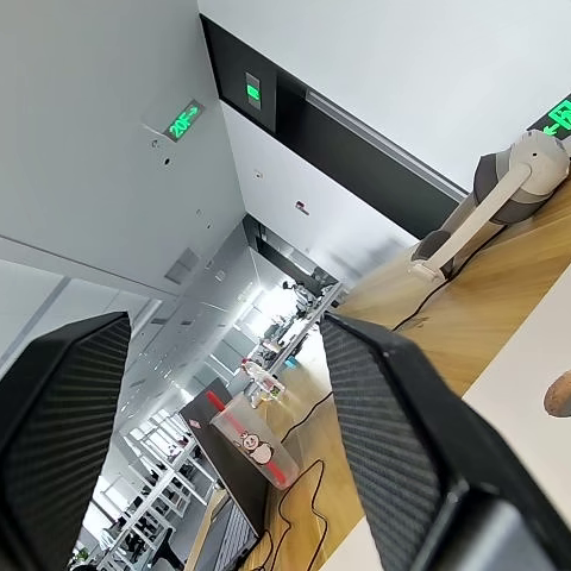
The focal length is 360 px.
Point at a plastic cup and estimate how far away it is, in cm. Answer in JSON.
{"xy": [237, 421], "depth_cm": 65.0}
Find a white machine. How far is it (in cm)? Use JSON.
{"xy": [516, 179], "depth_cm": 53.4}
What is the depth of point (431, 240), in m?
0.708
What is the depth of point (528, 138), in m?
0.547
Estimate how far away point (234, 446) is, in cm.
66.5
